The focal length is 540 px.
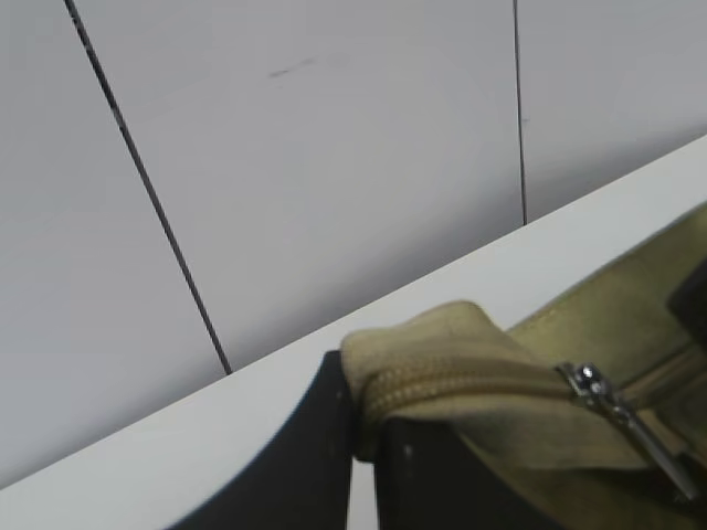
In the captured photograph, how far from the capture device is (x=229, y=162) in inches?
18.33

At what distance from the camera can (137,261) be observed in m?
0.459

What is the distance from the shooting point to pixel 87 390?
1.584 ft

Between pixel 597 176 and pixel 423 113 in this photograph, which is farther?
pixel 597 176

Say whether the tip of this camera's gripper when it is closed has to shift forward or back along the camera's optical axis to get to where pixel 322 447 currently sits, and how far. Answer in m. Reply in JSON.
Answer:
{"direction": "back", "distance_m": 0.040}

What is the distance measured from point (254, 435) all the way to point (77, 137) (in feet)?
0.864

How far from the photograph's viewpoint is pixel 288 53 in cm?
45.3

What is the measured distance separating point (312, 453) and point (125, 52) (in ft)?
1.294

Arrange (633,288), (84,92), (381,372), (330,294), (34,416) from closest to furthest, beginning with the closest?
(381,372)
(633,288)
(84,92)
(34,416)
(330,294)

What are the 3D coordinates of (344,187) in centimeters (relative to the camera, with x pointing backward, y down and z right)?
(-53.1, -6.2, -1.3)

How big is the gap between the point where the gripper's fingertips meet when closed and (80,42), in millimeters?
367

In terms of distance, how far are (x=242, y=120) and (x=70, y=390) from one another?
0.277 m

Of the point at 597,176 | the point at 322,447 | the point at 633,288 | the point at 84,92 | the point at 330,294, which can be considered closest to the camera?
the point at 322,447

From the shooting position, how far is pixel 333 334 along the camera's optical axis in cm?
52.3

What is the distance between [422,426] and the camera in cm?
8.6

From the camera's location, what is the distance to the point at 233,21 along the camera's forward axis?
1.386 ft

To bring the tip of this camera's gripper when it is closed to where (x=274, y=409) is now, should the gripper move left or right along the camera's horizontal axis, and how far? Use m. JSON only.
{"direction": "left", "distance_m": 0.071}

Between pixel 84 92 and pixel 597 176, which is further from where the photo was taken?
pixel 597 176

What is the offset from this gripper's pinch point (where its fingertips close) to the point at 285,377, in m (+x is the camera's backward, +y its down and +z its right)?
(-0.366, 0.082, -0.066)

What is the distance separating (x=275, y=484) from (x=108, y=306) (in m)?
0.441

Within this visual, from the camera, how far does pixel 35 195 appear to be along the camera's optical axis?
0.402 metres

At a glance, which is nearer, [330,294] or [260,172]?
[260,172]

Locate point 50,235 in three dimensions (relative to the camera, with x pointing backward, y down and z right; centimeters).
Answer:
(-41.8, -1.1, -23.4)

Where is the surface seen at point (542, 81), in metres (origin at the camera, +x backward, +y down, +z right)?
(-0.599, -0.185, 0.204)

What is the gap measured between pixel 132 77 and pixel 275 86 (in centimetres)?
11.2

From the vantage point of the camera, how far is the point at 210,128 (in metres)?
0.446

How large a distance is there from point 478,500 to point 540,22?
59.0 cm
